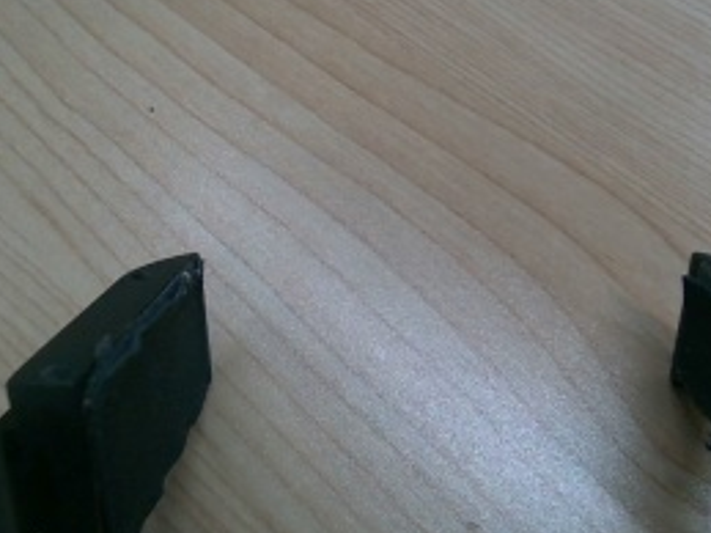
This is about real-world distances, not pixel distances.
dist pixel column 558, row 81 to pixel column 451, row 276 - 2 inches.
pixel column 550, row 262 distance from lens - 4 inches.
pixel column 451, row 276 camera distance - 4 inches.
depth reading for pixel column 470, row 256 - 4 inches.
measured depth of pixel column 621, row 361 - 4 inches.
